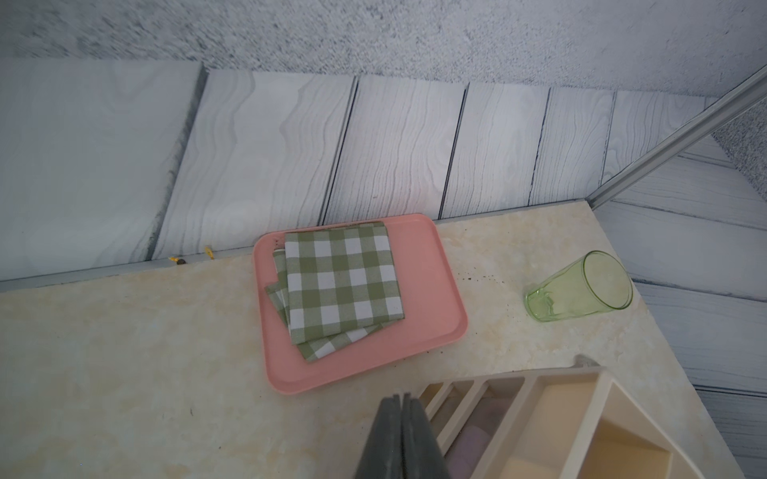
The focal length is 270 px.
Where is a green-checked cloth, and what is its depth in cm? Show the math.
Location: (339, 263)
Edge pixels: (288, 289), (394, 269)
Span in the image = sqrt((394 - 288)^2 + (289 - 269)^2) = 108 px
True span ≈ 15.7 cm
Depth = focal length * true span / span in the image = 270 * 15.7 / 108 = 39.2 cm
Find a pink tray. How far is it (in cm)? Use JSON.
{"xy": [435, 321], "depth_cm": 42.5}
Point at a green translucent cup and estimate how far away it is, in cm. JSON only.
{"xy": [589, 288], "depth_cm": 36.4}
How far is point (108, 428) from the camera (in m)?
0.291
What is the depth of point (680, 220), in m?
0.542
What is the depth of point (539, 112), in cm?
37.2
